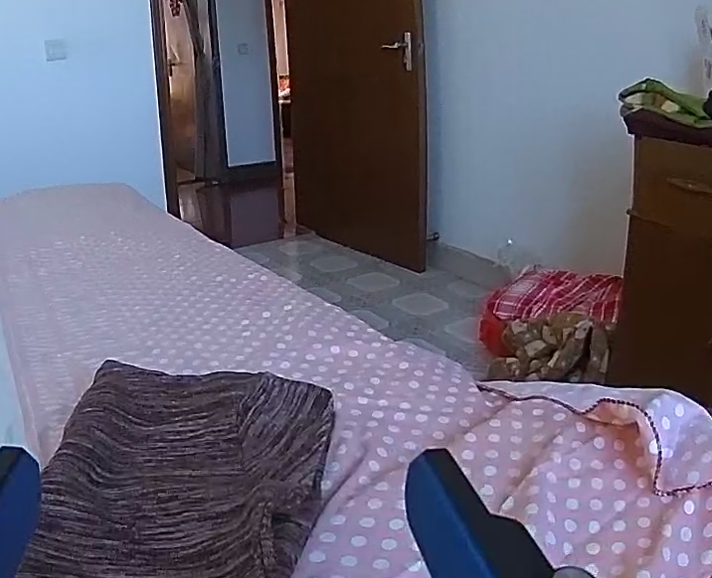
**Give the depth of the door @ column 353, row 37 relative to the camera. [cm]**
257.6 cm.

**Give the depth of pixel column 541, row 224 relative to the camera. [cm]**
214.2 cm.

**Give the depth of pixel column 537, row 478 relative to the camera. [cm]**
39.7 cm.

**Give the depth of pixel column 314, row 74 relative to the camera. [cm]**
287.6 cm.

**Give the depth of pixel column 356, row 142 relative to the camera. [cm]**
275.9 cm.

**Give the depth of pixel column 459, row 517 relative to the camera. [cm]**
10.4 cm.

